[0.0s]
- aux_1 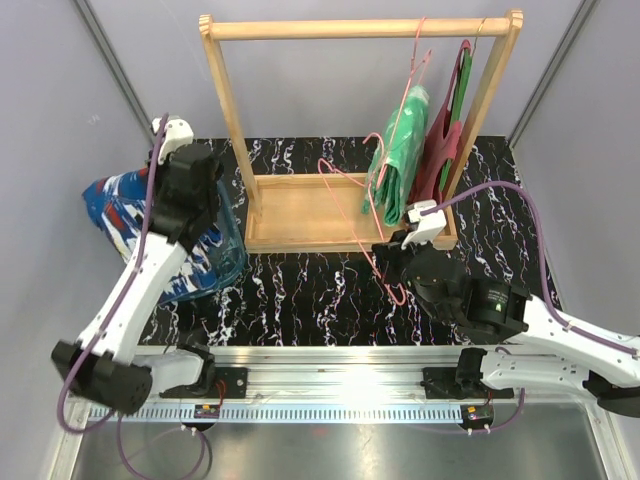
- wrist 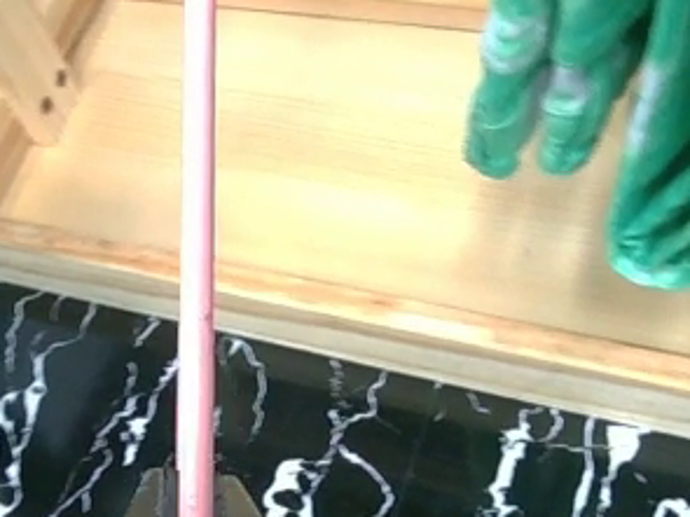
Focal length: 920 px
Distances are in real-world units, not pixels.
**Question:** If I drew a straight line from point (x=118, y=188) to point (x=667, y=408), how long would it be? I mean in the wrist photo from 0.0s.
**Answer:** Close to 0.326 metres.

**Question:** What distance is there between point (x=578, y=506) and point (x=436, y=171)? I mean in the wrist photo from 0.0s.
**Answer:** Somewhere around 0.198 metres.

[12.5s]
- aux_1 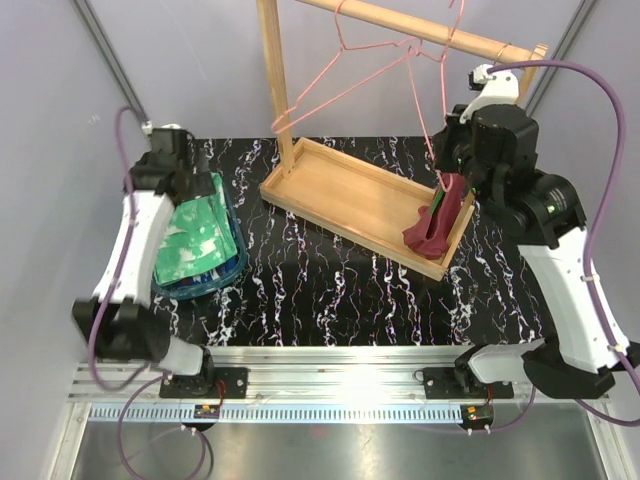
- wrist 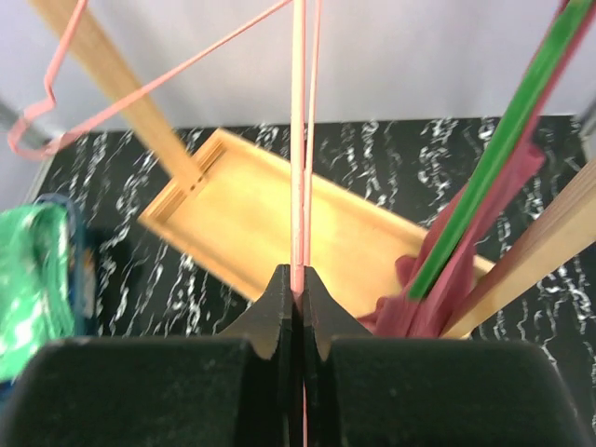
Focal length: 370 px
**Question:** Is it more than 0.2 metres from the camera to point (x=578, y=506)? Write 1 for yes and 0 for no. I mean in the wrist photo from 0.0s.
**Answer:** 1

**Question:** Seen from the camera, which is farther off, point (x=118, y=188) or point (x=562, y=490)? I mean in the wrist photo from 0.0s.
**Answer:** Probably point (x=118, y=188).

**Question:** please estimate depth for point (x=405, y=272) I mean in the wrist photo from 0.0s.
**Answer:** Close to 0.495 metres.

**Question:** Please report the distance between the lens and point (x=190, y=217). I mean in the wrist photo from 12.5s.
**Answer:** That's 0.704 metres.

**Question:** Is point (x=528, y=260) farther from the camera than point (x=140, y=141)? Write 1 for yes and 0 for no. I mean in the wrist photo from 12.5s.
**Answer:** 0

